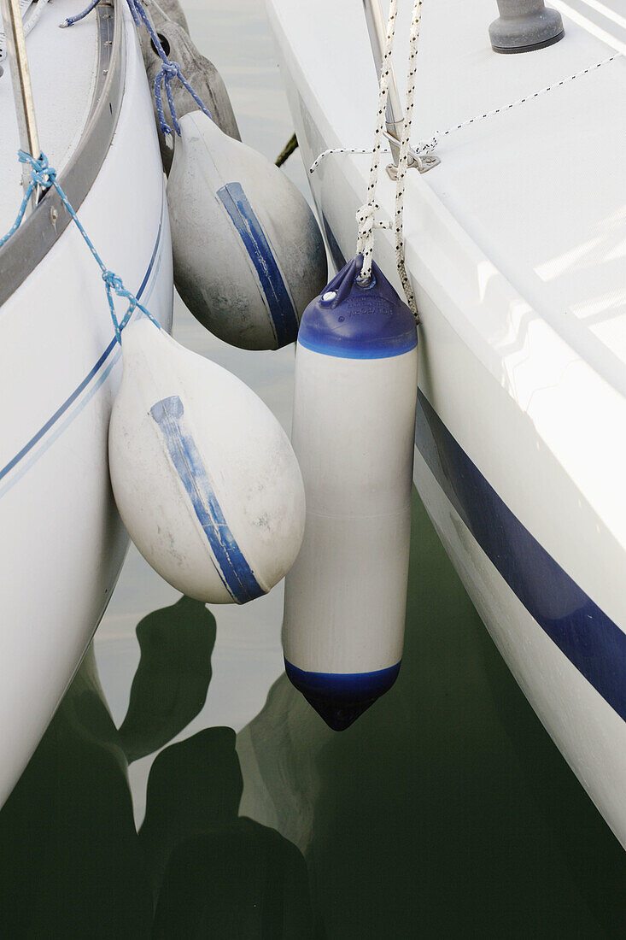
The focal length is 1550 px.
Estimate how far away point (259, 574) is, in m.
1.927
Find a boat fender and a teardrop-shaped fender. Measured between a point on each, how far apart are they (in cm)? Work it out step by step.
Boat fender: at (351, 496), depth ~ 204.3 cm
Teardrop-shaped fender: at (202, 472), depth ~ 186.3 cm
Offset across the image ~ 18.6 cm
Depth offset = 204.3 - 186.3 = 18.0 cm
Straight-line distance = sqrt(offset across the image**2 + depth offset**2) = sqrt(18.6**2 + 18.0**2) = 25.9 cm
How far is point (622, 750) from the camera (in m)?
1.706
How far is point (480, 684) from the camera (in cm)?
244.7
